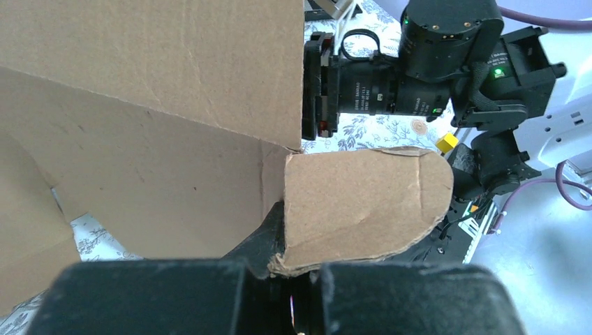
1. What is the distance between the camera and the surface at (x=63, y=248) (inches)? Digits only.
13.0
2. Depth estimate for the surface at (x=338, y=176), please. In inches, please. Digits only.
3.7
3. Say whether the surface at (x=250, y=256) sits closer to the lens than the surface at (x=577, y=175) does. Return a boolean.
true
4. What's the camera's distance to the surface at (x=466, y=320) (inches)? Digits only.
1.2
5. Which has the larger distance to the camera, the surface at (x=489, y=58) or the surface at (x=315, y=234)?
surface at (x=489, y=58)
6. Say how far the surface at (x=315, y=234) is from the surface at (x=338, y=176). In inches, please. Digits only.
0.8
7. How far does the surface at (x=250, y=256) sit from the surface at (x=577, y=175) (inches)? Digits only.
31.8
